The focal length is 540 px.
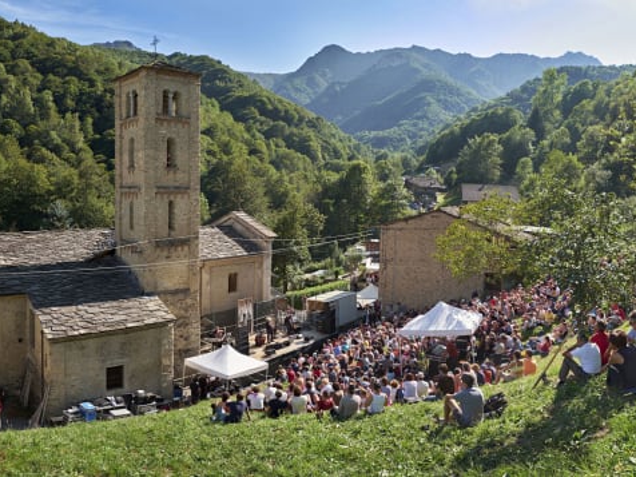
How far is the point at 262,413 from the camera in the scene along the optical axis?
15.5 metres

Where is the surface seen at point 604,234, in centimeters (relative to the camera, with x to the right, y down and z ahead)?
(647, -9, 1166)

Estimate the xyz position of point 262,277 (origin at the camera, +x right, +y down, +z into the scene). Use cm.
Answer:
(-351, 249, 3469)

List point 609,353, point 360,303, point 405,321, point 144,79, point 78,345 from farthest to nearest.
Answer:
1. point 360,303
2. point 405,321
3. point 144,79
4. point 78,345
5. point 609,353

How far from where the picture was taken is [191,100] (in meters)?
26.2

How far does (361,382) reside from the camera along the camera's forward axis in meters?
15.9

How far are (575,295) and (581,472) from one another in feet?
15.8

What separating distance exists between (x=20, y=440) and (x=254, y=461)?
247 inches

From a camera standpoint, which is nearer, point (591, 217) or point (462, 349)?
point (591, 217)

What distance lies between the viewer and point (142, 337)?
21.9m

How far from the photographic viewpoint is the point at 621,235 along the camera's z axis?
477 inches

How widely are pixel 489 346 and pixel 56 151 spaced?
73.4 metres

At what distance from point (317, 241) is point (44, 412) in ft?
173

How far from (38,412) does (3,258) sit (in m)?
8.00

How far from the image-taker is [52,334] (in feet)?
64.1

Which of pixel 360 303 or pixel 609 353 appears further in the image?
pixel 360 303

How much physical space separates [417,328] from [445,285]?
17.7 m

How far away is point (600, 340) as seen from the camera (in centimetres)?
1160

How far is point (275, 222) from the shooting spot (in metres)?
64.2

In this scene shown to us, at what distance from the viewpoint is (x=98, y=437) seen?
13746mm

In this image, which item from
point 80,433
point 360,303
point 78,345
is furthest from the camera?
point 360,303

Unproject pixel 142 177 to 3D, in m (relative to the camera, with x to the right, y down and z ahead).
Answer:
(-7.92, -2.78, 24.93)

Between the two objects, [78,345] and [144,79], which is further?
[144,79]
